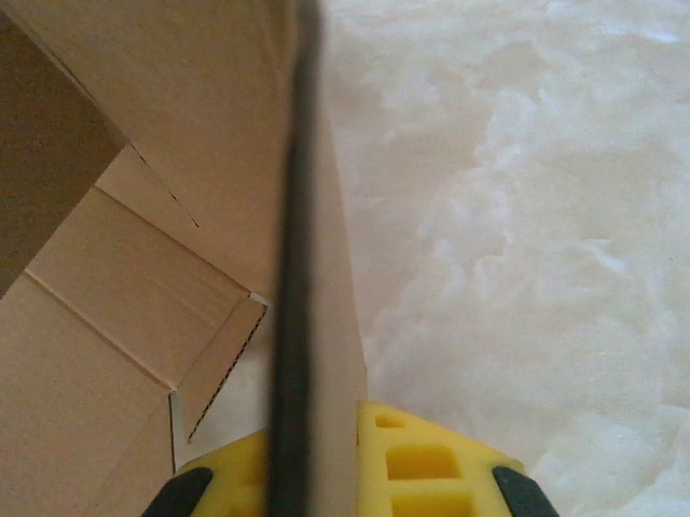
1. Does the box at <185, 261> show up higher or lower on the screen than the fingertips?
higher
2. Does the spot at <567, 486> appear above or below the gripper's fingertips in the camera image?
below
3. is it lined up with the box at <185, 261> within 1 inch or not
no
